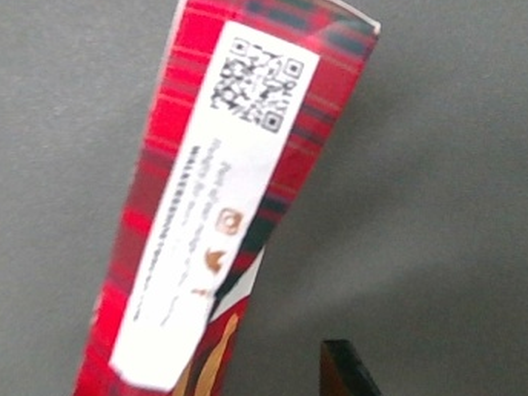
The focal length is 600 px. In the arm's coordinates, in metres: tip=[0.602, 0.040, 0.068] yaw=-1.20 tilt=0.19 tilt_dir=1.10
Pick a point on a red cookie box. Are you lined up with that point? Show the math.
Red cookie box: pixel (214, 240)
Where the gripper would land: (142, 345)
Error right in the image ≈ 0.024 m
Error up in the image ≈ 0.038 m
Image right, in the arm's axes = (cos(yaw), sin(yaw)) = (cos(-1.20), sin(-1.20)) = (0.362, -0.932)
Image up, in the arm's axes = (-sin(yaw), cos(yaw)) = (0.932, 0.362)
Move = error right × image right + error up × image up = 0.024 × (0.362, -0.932) + 0.038 × (0.932, 0.362) = (0.044, -0.009) m
New position = tip + move = (0.602, 0.040) + (0.044, -0.009) = (0.646, 0.031) m
Length of the move = √(0.044² + (-0.009)²) = 0.045 m
Lined up (within 0.02 m)? 0.045 ≥ 0.02, so no
